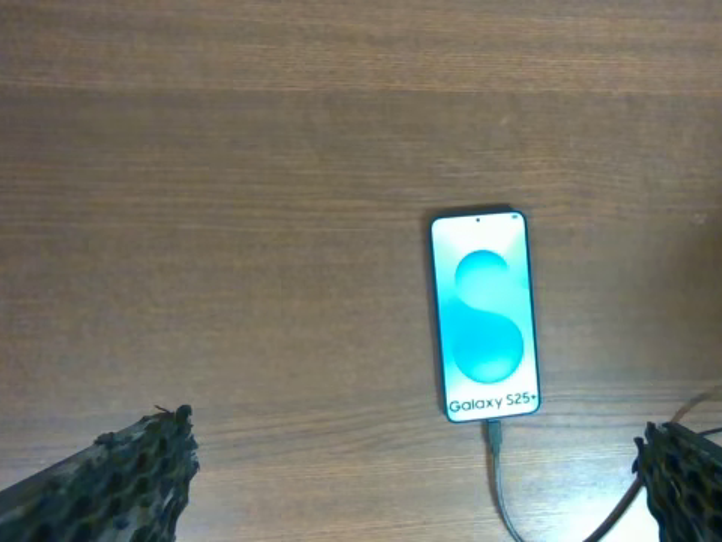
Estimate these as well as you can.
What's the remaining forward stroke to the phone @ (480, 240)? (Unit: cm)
Something like 27.5 centimetres.

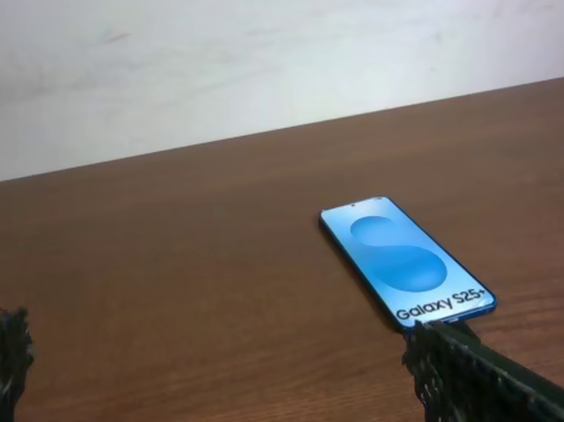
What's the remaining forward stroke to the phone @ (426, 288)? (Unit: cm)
Something like 18.0 centimetres.

